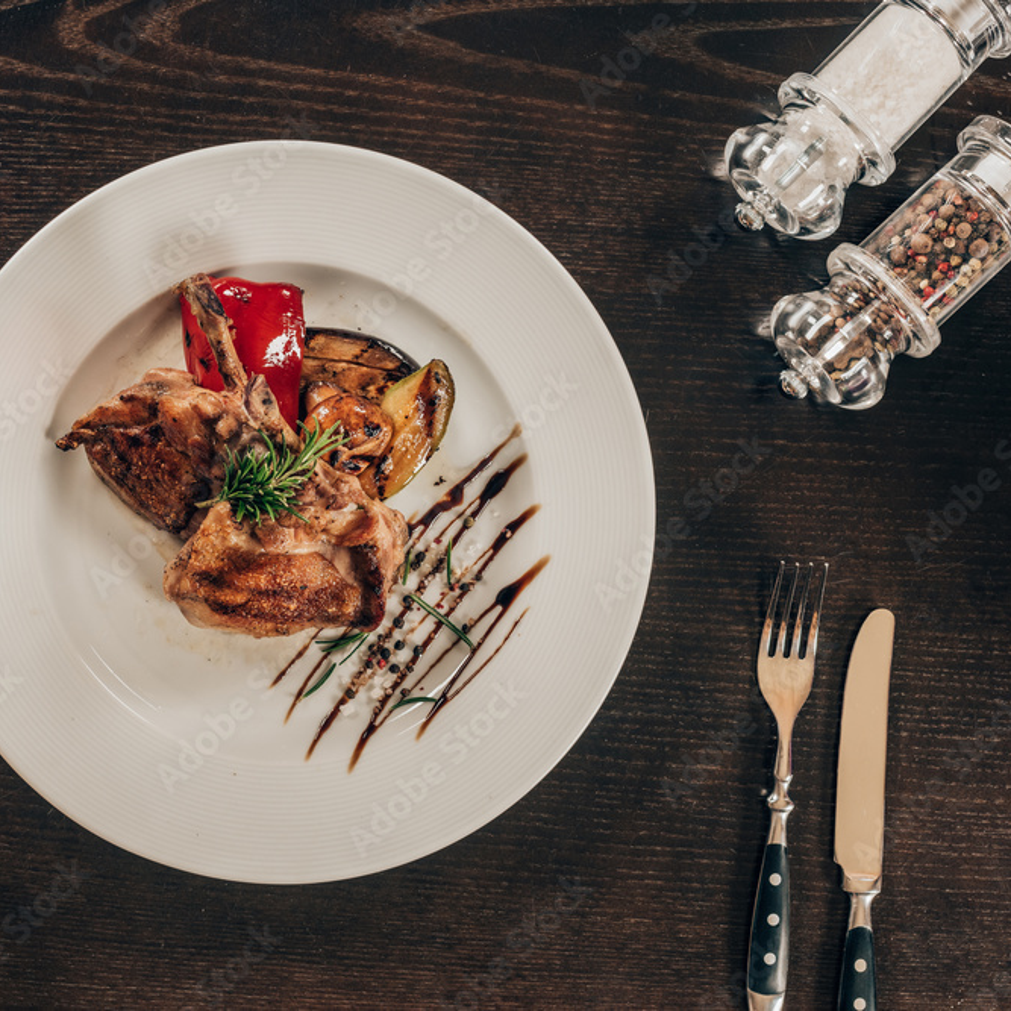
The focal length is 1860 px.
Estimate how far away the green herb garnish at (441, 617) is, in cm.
71.5
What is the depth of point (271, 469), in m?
0.67
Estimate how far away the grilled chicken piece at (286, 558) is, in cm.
67.4
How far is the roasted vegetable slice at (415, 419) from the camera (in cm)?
70.6
